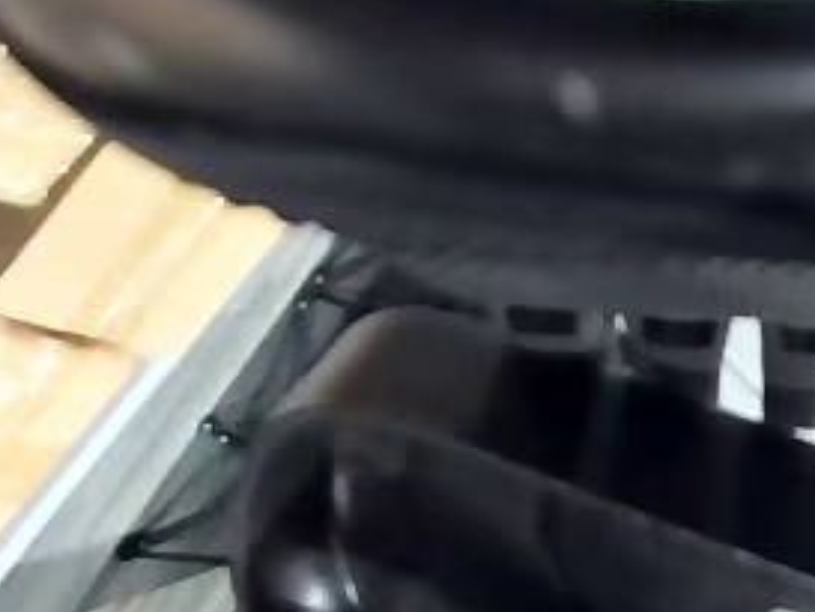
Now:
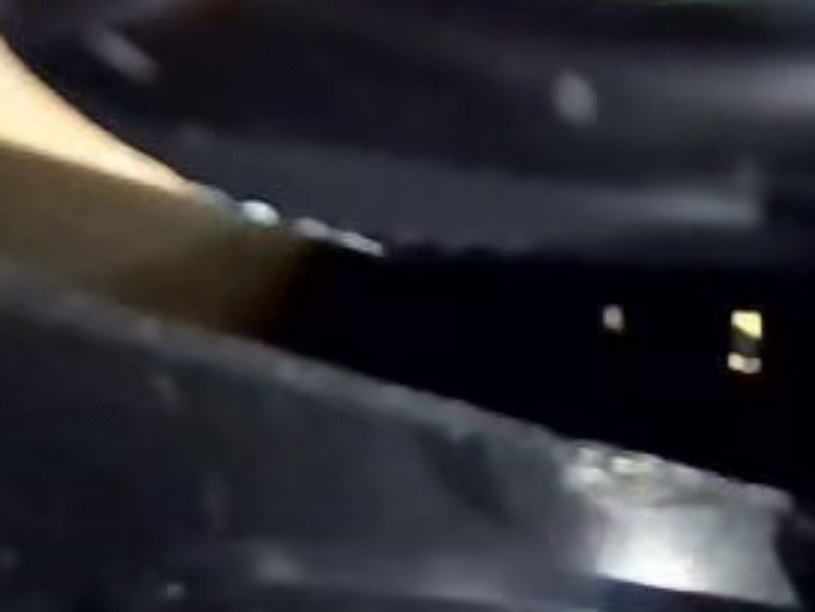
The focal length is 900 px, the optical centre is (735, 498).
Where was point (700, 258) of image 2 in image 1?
on the gripper
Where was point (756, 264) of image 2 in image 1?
on the gripper
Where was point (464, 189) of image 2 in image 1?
on the gripper
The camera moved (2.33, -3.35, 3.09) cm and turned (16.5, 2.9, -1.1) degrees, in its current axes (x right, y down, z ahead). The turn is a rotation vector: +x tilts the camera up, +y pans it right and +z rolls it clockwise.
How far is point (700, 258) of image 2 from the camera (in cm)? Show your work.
Same point in image 1: it moves with the camera, so can't triangulate
Estimated depth ≈ 6.1 cm
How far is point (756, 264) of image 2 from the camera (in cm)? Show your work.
Same point in image 1: it moves with the camera, so can't triangulate
Estimated depth ≈ 6.2 cm
